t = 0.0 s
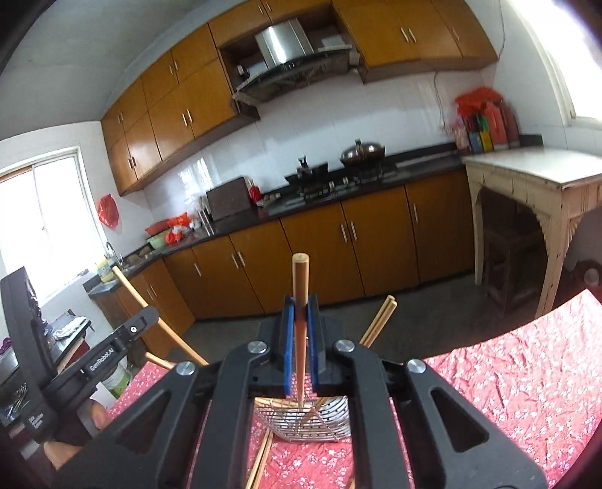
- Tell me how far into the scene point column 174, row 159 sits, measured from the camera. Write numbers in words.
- One hundred seventy-one centimetres.
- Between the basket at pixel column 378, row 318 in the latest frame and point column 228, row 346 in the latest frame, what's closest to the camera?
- The basket at pixel column 378, row 318 in the latest frame.
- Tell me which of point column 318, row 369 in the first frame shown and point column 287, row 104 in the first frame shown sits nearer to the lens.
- Point column 318, row 369 in the first frame shown.
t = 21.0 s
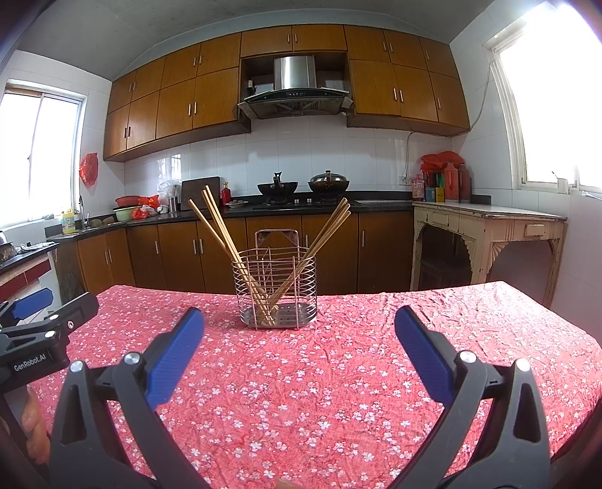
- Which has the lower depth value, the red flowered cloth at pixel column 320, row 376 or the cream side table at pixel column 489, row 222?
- The red flowered cloth.
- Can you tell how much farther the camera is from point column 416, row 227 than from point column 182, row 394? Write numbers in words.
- One hundred seventeen centimetres.
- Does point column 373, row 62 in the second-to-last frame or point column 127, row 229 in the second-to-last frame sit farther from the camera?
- Point column 127, row 229 in the second-to-last frame.
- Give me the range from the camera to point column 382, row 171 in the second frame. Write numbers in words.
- One hundred ninety-three centimetres.
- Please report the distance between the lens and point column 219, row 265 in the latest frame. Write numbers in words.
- One hundred fifty-eight centimetres.
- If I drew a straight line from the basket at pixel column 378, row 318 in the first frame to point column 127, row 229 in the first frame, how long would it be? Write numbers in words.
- Two hundred fifty-two centimetres.
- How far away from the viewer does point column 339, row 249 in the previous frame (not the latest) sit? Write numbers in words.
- One hundred thirty-six centimetres.
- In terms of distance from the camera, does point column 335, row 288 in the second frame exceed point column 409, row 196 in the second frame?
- No.
